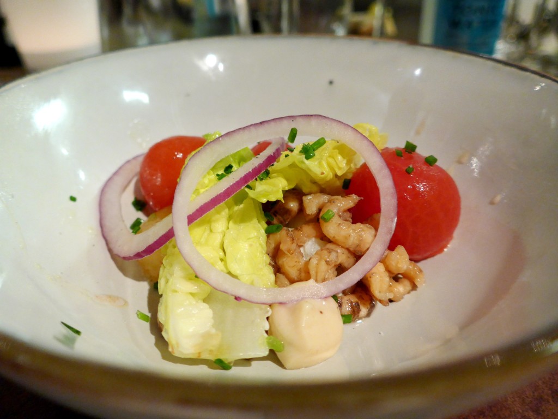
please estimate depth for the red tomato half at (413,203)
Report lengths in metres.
0.149
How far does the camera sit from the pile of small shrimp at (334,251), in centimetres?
13.8
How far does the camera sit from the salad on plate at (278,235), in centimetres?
14.5
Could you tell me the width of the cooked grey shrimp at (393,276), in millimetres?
13
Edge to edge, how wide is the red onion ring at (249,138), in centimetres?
5.2
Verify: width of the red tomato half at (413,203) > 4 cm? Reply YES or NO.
NO
